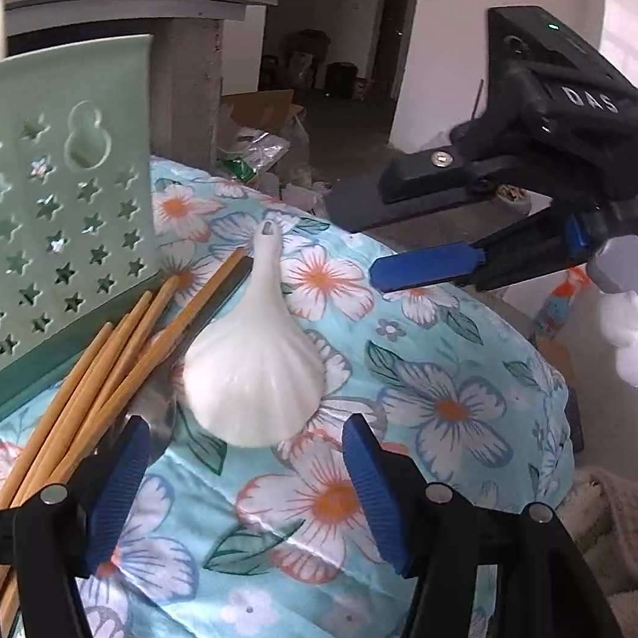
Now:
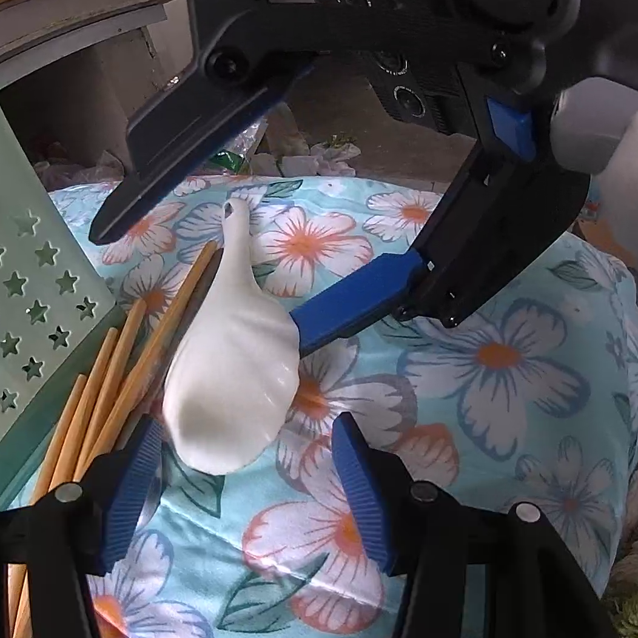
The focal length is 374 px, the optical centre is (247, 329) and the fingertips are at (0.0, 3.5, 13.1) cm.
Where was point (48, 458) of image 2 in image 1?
[67, 387]
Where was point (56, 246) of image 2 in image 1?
[138, 205]
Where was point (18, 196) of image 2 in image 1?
[129, 149]
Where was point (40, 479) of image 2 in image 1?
[56, 403]
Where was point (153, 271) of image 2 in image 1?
[184, 254]
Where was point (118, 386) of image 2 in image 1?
[143, 344]
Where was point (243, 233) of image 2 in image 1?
[275, 253]
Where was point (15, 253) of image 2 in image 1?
[105, 197]
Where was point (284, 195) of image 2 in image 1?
[312, 231]
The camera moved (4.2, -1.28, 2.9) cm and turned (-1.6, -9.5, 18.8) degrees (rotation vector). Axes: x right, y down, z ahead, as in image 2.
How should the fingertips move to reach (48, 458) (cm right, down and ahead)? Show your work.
Same point in image 1: (67, 387)
Lens distortion: too large to triangulate
Depth: about 13.9 cm
Right of the camera: about -8.6 cm
Down from the camera: about 5.6 cm
From the fingertips = (right, down, depth) - fingertips = (-8.6, 5.6, 13.9) - (0.0, 3.5, 13.1) = (-8.6, 2.1, 0.8) cm
Is that point where the fingertips would close? no
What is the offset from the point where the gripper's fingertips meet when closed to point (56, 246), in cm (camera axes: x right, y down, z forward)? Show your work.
Same point in image 1: (138, 205)
Lens distortion: too large to triangulate
Depth: about 15.0 cm
Right of the camera: about -8.6 cm
Down from the camera: about -3.8 cm
From the fingertips = (right, down, depth) - fingertips = (-8.6, -3.8, 15.0) - (0.0, 3.5, 13.1) = (-8.6, -7.3, 1.9) cm
Is that point where the fingertips would close? no
